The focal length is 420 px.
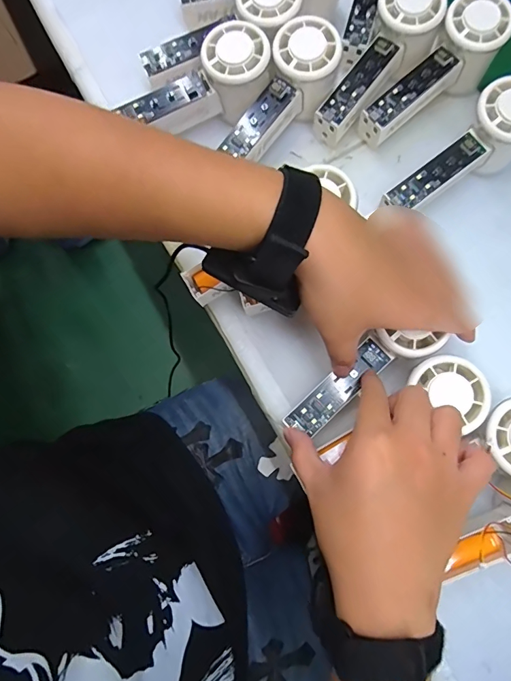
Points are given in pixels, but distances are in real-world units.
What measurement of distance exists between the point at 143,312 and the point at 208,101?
783 mm

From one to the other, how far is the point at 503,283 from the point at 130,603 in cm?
42.0

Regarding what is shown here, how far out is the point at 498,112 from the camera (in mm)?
345

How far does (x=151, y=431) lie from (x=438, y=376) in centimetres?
34.2

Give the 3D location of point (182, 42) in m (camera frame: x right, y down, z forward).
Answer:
(-0.064, -0.264, 0.388)

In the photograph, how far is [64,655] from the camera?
0.223 meters

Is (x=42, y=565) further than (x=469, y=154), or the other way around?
(x=469, y=154)

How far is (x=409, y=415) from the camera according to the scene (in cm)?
25.3

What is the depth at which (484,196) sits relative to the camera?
394 millimetres

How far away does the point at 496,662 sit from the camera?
0.966ft

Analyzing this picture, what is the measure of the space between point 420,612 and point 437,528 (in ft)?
0.140

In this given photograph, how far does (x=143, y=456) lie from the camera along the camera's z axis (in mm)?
455

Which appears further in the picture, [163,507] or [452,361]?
[163,507]

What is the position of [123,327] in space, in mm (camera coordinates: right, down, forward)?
(-343, -31, 1114)

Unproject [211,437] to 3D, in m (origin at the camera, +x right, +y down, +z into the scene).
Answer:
(-0.051, 0.114, 0.484)

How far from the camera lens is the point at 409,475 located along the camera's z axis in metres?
0.226

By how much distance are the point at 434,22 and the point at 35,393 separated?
1094 millimetres

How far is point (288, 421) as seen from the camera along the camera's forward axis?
12.39 inches

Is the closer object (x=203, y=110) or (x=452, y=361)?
(x=452, y=361)

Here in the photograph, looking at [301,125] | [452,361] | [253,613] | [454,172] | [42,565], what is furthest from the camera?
[253,613]

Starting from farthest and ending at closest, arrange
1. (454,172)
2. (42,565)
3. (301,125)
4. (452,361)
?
(301,125) → (454,172) → (452,361) → (42,565)

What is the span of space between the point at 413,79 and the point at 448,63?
3.3 cm

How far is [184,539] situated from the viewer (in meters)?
0.429
